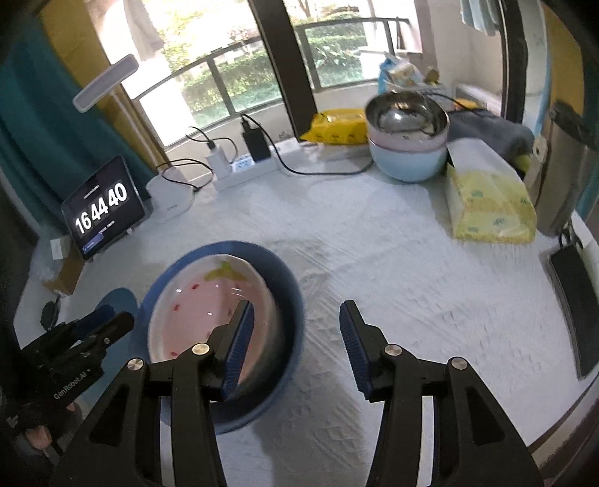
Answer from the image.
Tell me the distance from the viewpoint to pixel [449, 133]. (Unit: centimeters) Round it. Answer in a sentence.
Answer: The depth is 27 centimeters.
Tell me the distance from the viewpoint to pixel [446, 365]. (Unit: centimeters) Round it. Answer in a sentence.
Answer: The depth is 7 centimeters.
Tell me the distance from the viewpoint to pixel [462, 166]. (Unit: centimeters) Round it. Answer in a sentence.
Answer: The depth is 20 centimeters.
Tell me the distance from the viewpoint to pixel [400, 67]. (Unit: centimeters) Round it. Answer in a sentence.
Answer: The depth is 28 centimeters.
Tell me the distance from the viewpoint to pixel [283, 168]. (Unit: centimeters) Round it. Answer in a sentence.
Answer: The depth is 42 centimeters.
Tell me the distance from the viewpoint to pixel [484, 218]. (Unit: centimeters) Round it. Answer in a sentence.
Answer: The depth is 19 centimeters.
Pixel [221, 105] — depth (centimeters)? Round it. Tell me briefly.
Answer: Maybe 162 centimeters.
